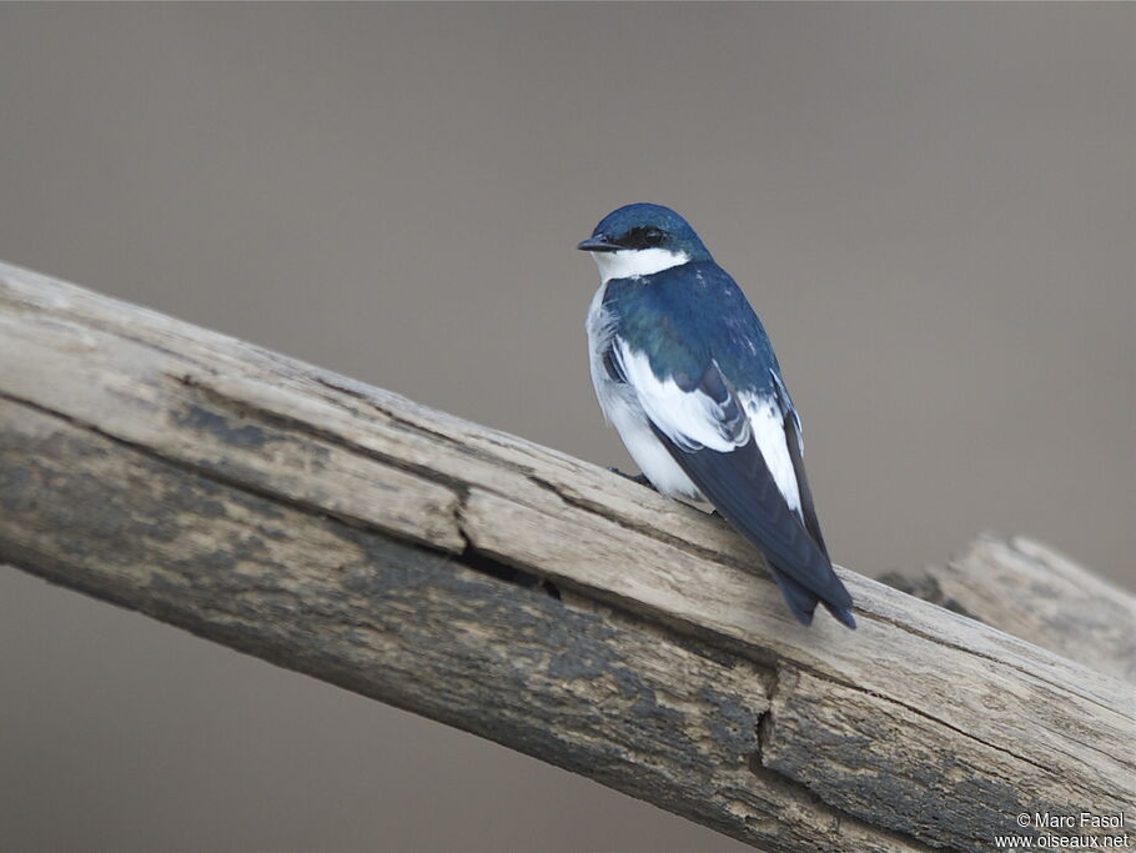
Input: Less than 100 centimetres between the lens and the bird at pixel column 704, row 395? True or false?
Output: True
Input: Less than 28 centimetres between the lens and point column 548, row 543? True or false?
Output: False
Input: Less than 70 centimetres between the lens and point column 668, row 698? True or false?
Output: True
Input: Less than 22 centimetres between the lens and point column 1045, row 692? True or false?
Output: False
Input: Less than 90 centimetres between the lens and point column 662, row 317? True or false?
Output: True
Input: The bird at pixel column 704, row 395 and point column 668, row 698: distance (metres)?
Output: 0.082 metres
